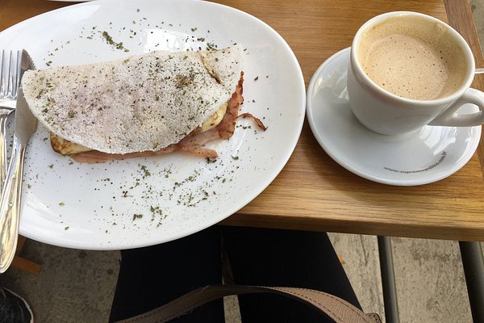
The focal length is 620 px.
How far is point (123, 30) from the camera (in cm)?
55.2
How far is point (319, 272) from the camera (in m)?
0.594
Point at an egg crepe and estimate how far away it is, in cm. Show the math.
Position in the image: (135, 98)
Opposite edges: (33, 112), (236, 85)
Apparent size = √((236 - 33)² + (112 - 85)²) = 205 px
True size ≈ 16.6 cm
Distance = focal length · true size / apparent size = 620 · 16.6 / 205 = 50.2 cm
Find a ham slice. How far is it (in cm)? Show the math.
Position in the image: (188, 140)
Opposite edges: (75, 160), (259, 119)
Apparent size = √((259 - 75)² + (160 - 119)²) = 189 px
True size ≈ 15.4 cm
Distance = focal length · true size / apparent size = 620 · 15.4 / 189 = 50.5 cm
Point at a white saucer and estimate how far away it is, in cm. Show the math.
Position in the image: (376, 147)
Opposite edges: (306, 103), (456, 169)
Apparent size = √((456 - 306)² + (169 - 103)²) = 164 px
True size ≈ 13.0 cm
Distance = focal length · true size / apparent size = 620 · 13.0 / 164 = 49.1 cm
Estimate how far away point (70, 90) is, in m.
0.507
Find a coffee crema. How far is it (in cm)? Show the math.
Position in the image: (412, 58)
Opposite edges: (360, 41), (466, 75)
Apparent size = √((466 - 360)² + (75 - 41)²) = 111 px
True size ≈ 8.7 cm
Distance = focal length · true size / apparent size = 620 · 8.7 / 111 = 48.6 cm
